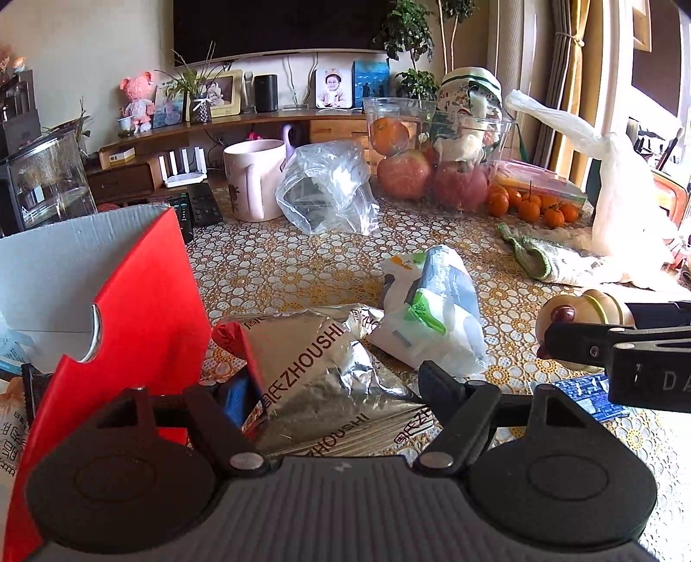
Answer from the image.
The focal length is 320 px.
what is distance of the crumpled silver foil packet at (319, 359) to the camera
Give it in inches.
4.7 in
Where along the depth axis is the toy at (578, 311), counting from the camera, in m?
0.135 m
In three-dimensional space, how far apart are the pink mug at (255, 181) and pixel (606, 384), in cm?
40.4 cm
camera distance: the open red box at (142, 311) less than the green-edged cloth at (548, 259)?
Yep
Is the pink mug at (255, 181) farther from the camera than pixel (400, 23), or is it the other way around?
Pixel (400, 23)
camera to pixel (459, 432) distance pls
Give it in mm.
69 mm
